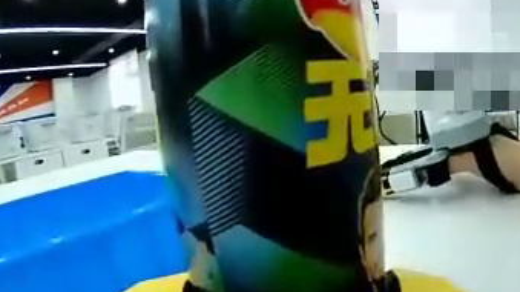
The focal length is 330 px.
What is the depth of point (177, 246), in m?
0.215
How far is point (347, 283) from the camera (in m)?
0.072
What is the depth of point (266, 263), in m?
0.068
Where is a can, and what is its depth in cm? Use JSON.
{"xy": [258, 60], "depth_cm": 6.5}
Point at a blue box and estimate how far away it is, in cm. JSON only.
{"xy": [37, 268], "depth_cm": 12.3}
